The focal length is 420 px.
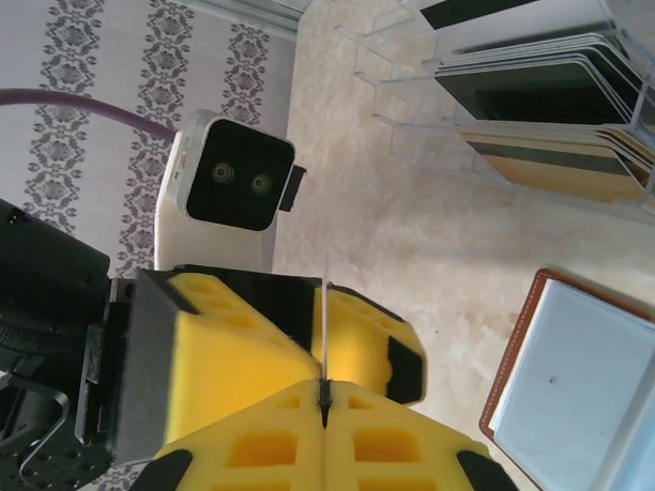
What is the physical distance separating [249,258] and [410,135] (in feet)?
0.748

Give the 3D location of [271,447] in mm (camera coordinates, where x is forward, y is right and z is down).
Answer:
(71, -9, 34)

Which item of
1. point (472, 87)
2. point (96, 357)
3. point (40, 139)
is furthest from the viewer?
point (40, 139)

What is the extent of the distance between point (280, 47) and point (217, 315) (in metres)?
0.760

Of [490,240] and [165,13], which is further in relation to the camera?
[165,13]

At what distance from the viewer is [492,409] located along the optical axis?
0.242m

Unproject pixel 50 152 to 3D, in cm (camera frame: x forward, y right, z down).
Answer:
(62.7, -41.9, -14.1)

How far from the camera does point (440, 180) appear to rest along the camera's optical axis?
0.320 metres

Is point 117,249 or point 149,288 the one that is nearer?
point 149,288

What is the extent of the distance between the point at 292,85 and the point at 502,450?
24.76 inches

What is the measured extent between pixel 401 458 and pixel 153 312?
0.080 m

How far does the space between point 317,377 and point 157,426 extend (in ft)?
0.144

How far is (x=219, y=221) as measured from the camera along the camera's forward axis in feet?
0.577

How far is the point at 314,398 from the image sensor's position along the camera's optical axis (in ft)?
0.264

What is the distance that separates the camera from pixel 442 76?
0.676ft

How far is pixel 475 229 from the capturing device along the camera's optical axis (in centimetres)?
27.9

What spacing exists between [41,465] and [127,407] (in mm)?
152

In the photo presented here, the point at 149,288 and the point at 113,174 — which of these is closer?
the point at 149,288

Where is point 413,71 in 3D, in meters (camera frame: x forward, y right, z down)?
(0.369, 0.076, -0.153)

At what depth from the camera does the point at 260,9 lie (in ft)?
2.385

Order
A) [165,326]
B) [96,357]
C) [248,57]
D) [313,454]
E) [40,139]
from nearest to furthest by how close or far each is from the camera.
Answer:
[313,454], [165,326], [96,357], [40,139], [248,57]

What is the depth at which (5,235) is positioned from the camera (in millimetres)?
184

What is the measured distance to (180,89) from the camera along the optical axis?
2.299 feet
